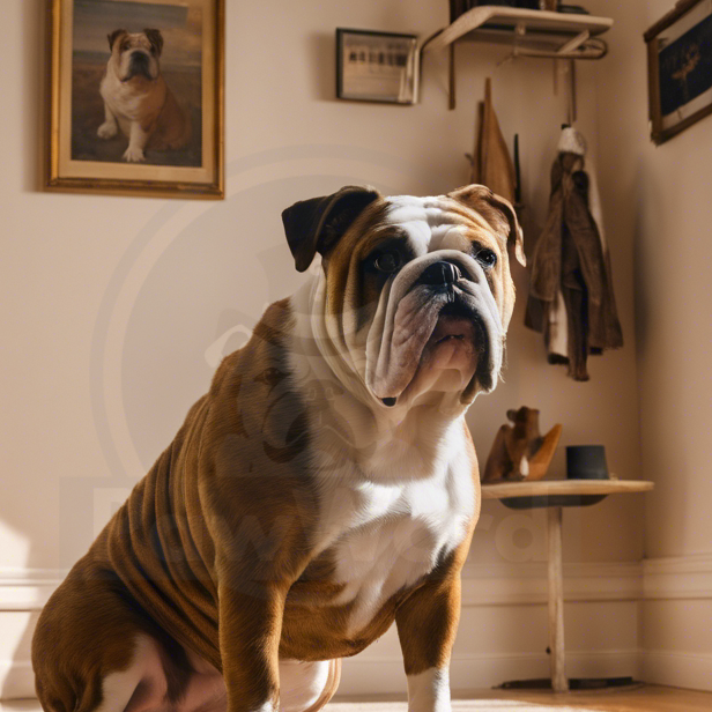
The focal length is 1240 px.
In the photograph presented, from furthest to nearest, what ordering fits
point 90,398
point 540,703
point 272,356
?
1. point 90,398
2. point 540,703
3. point 272,356

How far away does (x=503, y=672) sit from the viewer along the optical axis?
4.12m

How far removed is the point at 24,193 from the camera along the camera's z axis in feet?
13.1

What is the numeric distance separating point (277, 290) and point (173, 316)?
1.17 feet

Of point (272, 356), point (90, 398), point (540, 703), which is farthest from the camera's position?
point (90, 398)

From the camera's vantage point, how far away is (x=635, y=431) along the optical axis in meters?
4.37

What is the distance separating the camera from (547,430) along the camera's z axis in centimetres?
426

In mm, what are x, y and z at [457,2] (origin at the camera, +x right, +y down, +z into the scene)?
(348, -1217, 4306)

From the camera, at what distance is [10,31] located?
13.3ft

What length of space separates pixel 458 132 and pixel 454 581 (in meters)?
2.91

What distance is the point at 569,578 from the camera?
166 inches

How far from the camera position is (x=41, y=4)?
4.08 m

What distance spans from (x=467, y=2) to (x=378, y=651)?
2211 millimetres

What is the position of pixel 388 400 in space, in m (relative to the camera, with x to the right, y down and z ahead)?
(0.04, 0.06, 1.57)

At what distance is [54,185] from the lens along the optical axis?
3986mm

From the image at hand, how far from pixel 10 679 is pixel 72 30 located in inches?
82.2

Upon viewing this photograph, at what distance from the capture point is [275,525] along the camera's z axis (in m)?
1.55

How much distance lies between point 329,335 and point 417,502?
249mm

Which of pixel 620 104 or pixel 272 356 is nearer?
pixel 272 356

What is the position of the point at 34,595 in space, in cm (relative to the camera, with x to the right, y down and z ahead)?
(-99, 74, 377)

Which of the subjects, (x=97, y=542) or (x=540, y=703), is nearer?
(x=97, y=542)

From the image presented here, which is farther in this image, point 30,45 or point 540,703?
point 30,45

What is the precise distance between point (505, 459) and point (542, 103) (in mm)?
1342
